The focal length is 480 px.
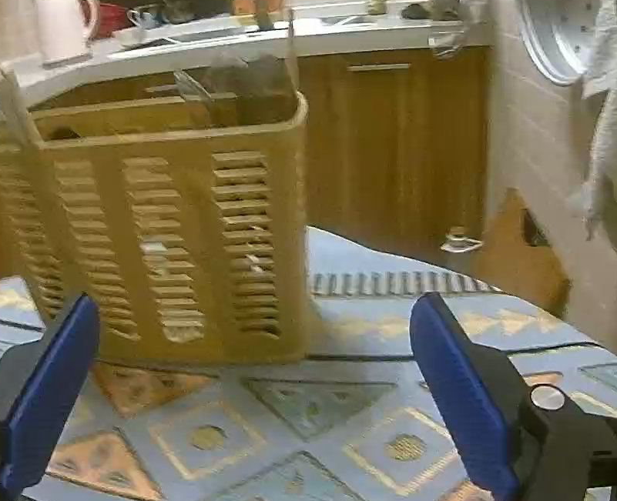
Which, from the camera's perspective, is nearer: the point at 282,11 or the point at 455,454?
the point at 455,454

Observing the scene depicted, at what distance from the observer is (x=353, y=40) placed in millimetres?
999

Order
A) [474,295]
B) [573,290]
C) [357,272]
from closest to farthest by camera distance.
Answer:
[474,295] → [357,272] → [573,290]

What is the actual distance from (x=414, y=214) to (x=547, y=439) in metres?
1.191

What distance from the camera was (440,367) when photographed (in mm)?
104

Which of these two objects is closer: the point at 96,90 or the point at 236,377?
the point at 236,377

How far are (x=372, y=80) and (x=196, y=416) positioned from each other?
0.965 meters

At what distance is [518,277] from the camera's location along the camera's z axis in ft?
2.741

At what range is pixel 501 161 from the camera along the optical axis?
3.352 feet

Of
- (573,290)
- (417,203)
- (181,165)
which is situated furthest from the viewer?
(417,203)

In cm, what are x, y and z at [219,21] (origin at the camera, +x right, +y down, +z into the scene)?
(-30.3, -79.9, 150.2)

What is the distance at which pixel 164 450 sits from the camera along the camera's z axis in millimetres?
229

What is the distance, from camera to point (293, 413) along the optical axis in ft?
0.828

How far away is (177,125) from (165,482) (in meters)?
0.208

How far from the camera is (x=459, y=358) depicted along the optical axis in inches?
3.74

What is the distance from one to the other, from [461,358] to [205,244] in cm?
17.1

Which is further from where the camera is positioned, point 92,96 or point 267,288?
point 92,96

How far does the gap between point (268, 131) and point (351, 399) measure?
15.3 centimetres

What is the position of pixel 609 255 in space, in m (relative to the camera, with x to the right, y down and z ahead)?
(0.409, 0.022, 0.551)

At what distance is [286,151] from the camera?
216 millimetres

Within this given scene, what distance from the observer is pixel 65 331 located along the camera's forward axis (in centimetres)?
9.3

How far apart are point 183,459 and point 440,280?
219 mm

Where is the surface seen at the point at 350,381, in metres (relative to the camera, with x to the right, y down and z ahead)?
(0.025, 0.077, 0.270)
